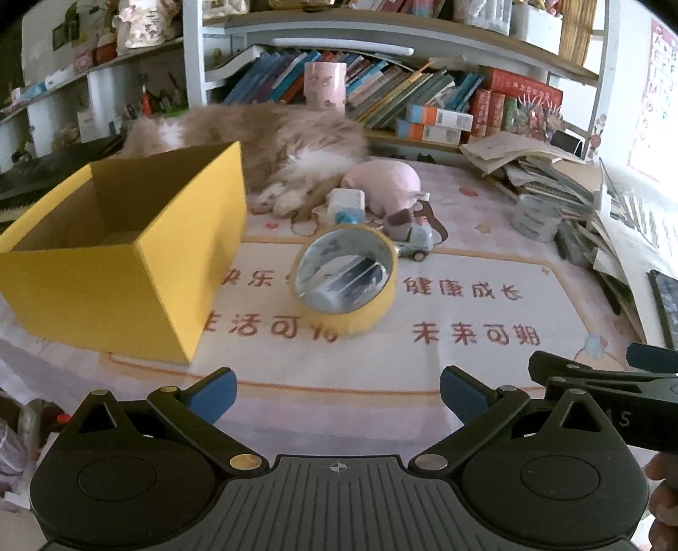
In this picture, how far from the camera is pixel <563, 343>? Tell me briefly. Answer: Approximately 27.1cm.
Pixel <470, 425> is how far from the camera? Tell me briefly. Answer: The camera is 7.2cm from pixel <470, 425>.
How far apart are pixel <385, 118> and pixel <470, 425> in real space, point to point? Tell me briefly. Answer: Straight line: 74.7cm.
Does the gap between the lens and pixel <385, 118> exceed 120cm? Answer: No.
